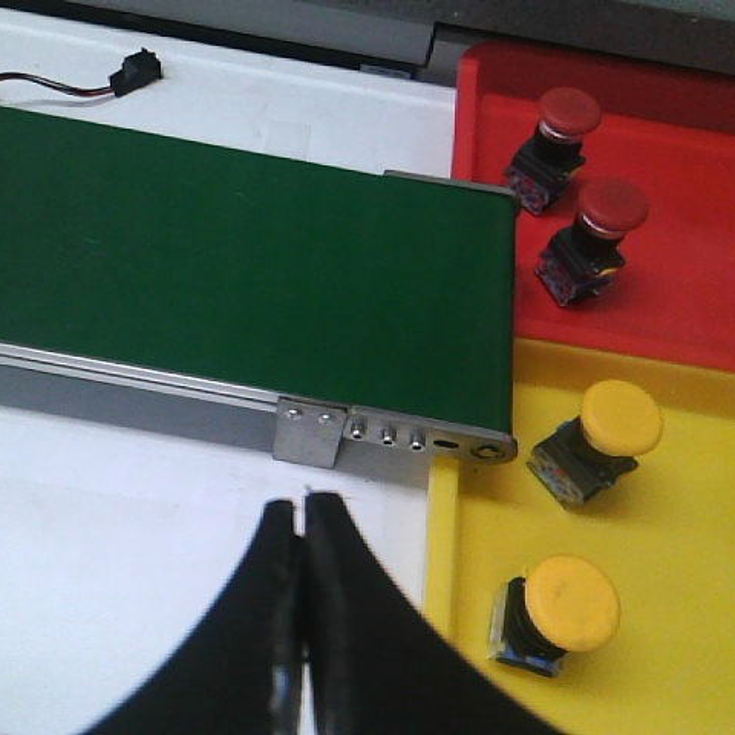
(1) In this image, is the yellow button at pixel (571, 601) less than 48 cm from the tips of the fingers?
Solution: Yes.
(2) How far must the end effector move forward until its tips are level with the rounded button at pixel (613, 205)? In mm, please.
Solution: 319 mm.
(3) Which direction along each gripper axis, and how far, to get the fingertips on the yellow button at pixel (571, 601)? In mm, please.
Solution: 106 mm to the right / 130 mm down / 152 mm forward.
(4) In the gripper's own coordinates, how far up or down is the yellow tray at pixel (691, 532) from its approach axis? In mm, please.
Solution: 160 mm down.
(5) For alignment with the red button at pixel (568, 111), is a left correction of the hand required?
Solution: No.
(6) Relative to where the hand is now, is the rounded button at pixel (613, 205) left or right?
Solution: Right.
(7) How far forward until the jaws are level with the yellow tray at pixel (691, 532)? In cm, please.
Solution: 24.6 cm.
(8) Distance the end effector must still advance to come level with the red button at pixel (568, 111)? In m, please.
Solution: 0.378 m.
